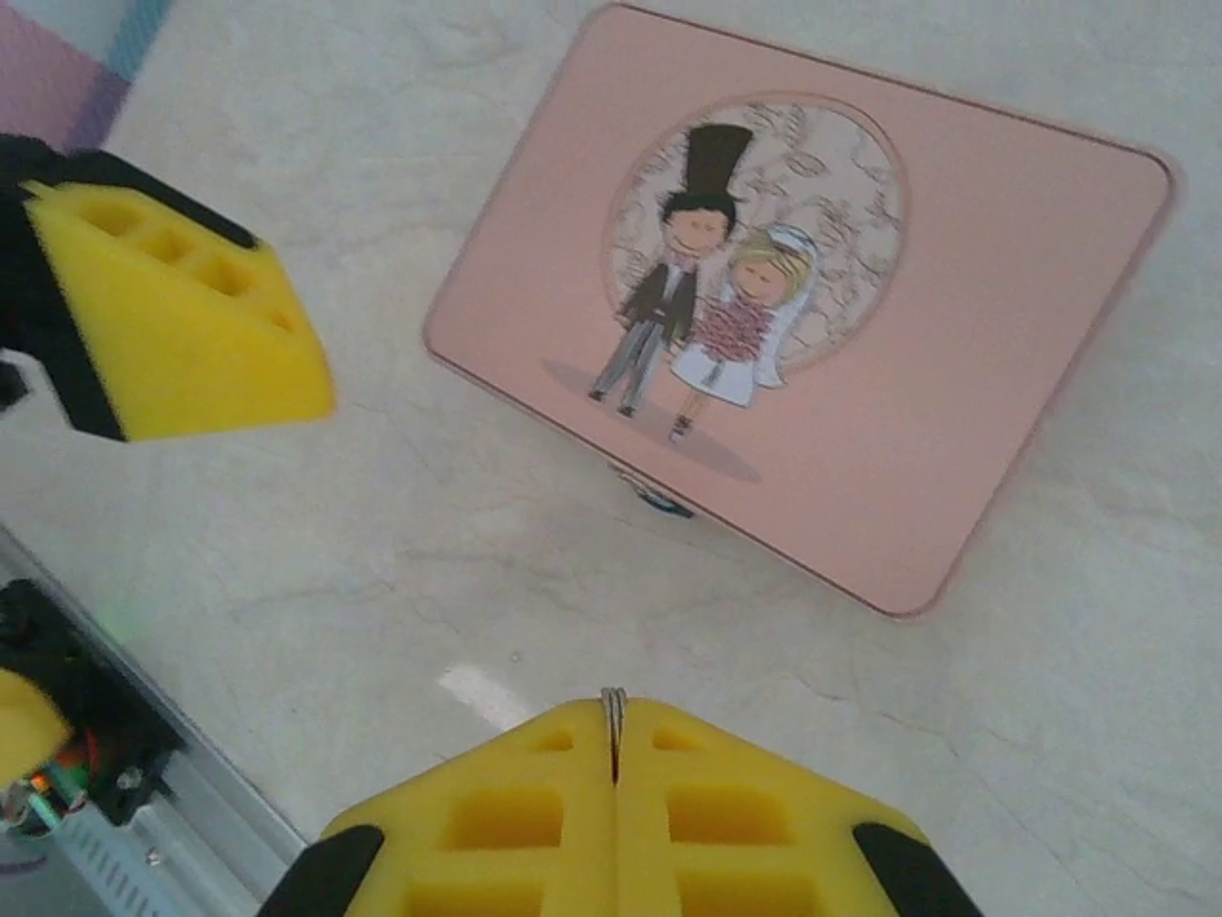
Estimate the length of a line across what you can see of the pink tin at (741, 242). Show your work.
Physical size ≈ 23.8 cm
Edges: (528, 128), (1044, 405)
Size in the image = √((1044 - 528)² + (405 - 128)²) = 586 px
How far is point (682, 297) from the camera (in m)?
0.30
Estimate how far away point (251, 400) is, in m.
0.15
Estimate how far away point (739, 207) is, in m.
0.29
